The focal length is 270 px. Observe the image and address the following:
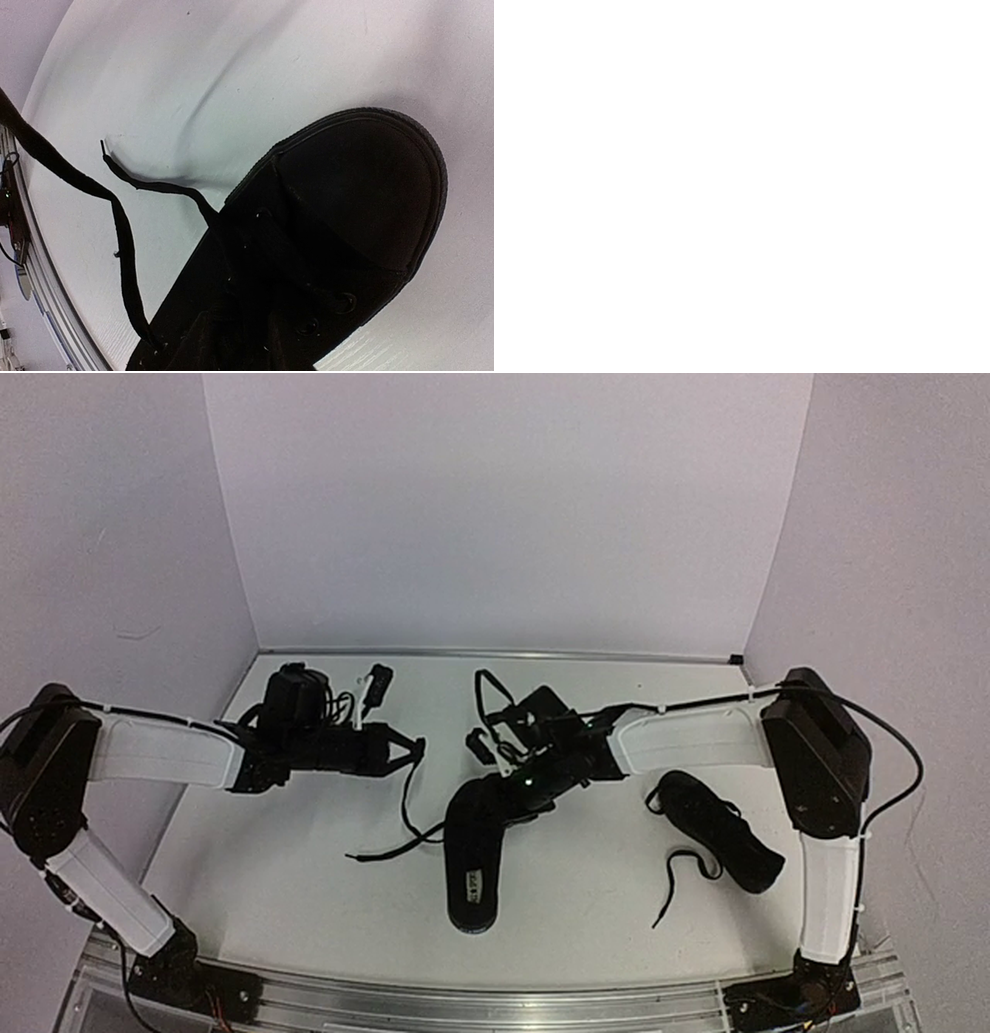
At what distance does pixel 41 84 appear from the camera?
1.109 ft

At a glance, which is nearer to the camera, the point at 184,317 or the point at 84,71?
the point at 184,317

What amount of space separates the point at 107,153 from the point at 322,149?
196 mm

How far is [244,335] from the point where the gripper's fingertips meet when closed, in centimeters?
0.8

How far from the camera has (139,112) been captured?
0.200m

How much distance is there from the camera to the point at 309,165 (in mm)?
99

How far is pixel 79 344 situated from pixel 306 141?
0.320 meters

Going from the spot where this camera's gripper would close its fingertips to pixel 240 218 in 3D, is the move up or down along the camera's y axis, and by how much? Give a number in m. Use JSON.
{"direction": "up", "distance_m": 0.037}

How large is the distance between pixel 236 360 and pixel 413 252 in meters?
0.080

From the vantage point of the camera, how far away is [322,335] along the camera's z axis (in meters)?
0.088

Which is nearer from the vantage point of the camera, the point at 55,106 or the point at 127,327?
the point at 127,327

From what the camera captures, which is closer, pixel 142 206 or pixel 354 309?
pixel 354 309

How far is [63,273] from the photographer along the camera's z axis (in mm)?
265

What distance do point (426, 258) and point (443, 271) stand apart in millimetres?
12

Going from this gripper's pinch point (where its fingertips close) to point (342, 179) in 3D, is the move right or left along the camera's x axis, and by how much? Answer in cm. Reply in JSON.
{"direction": "right", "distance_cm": 3.4}

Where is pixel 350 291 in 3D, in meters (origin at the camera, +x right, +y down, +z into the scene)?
(0.039, 0.037, 0.084)

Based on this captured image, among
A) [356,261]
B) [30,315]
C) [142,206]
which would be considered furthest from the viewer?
[30,315]

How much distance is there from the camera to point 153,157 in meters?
0.190

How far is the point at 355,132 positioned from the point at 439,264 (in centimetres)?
8.2

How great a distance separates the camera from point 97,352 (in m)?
0.229

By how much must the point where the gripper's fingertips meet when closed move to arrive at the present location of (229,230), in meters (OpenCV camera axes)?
(-0.007, -0.032, 0.023)

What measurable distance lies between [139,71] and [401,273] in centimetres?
23.2

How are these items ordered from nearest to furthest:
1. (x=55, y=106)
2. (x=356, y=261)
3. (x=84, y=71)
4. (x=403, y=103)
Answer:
(x=356, y=261) < (x=403, y=103) < (x=84, y=71) < (x=55, y=106)

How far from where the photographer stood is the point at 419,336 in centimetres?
10.3

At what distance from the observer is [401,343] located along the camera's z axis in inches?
4.21

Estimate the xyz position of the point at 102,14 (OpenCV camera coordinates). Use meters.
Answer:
(-0.175, -0.216, 0.256)

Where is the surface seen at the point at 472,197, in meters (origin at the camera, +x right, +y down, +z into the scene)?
(0.113, 0.006, 0.096)
